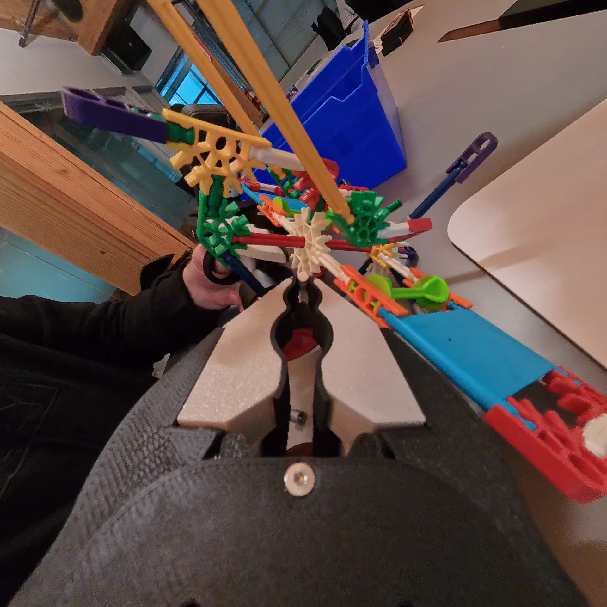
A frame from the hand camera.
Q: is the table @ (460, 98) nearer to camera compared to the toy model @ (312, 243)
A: No
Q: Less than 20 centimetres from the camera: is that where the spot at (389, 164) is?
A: No
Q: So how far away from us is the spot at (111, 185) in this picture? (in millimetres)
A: ~679 millimetres
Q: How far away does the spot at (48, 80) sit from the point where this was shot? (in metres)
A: ~2.749 metres
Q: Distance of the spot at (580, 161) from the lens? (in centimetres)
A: ~14.8 centimetres
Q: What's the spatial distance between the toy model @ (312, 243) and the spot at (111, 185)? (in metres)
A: ~0.812 metres
